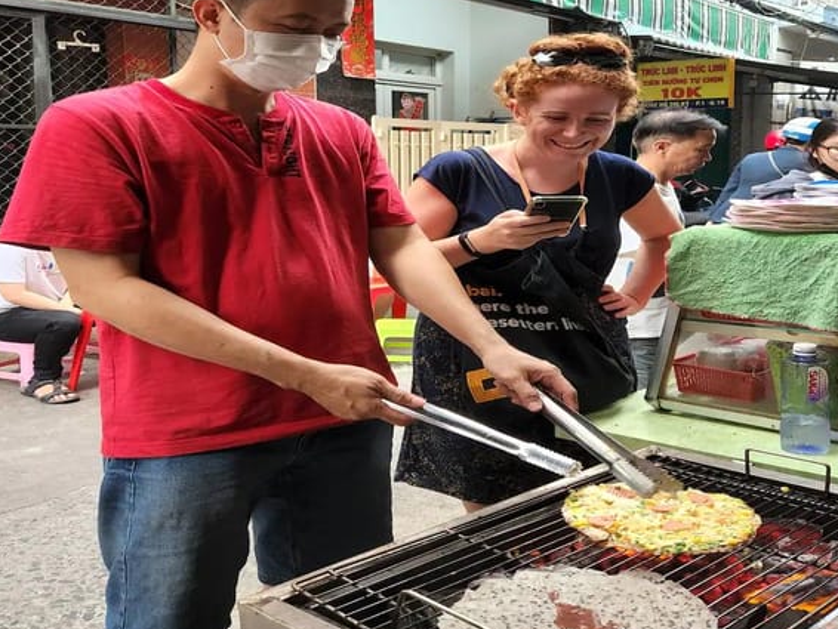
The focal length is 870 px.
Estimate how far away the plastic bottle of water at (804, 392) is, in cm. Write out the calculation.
Edges: (805, 343), (804, 455)
Real size ≈ 27.4 cm
Size in the image = sqrt((805 - 804)^2 + (455 - 343)^2) = 112 px
Depth = focal length * real size / size in the image = 870 * 27.4 / 112 = 212.8 cm
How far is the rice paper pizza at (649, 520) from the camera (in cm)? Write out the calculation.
Edges: (561, 512), (759, 528)
Real size ≈ 38.3 cm
Size in the image = sqrt((759 - 561)^2 + (528 - 512)^2) = 199 px
Depth = focal length * real size / size in the image = 870 * 38.3 / 199 = 167.4 cm
